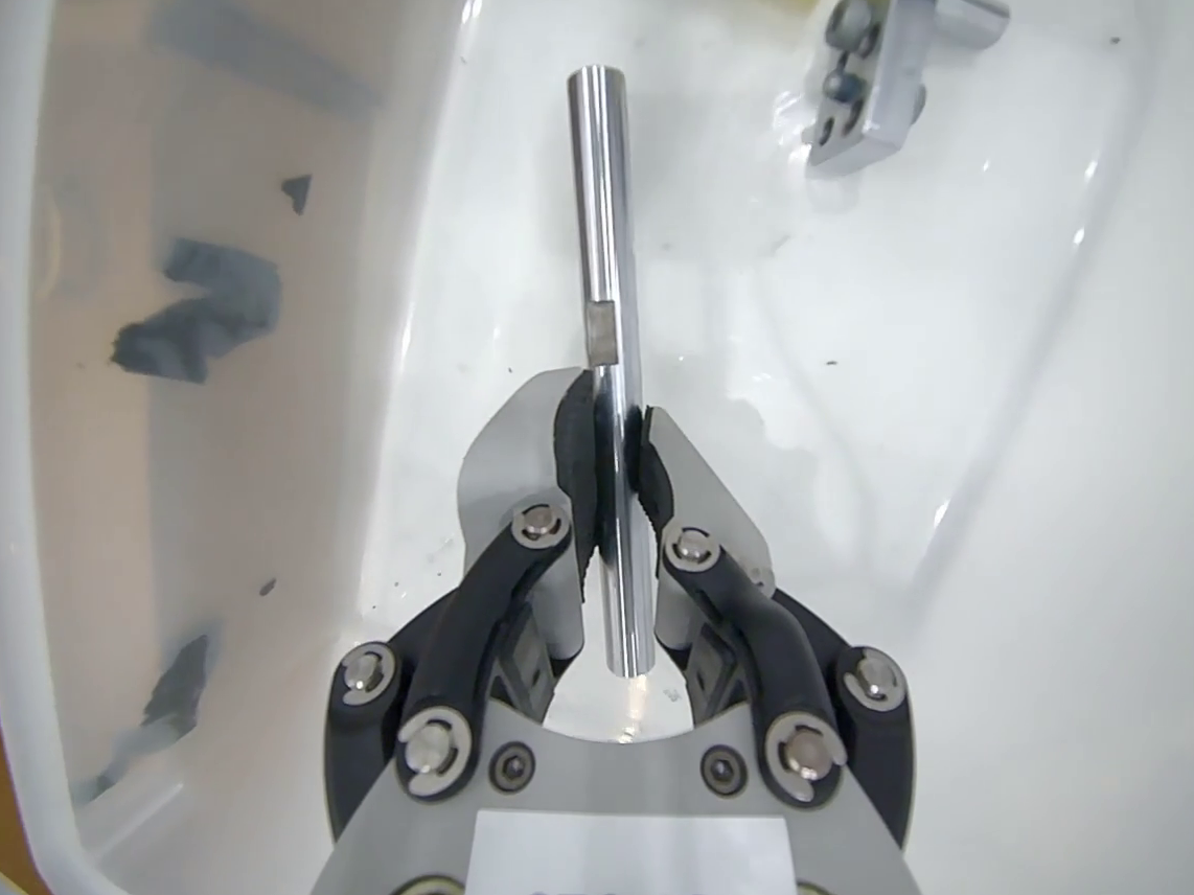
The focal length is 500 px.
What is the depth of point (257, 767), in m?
0.15
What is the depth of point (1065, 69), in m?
0.11
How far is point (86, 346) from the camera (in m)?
0.08
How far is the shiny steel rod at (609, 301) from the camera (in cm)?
12.1
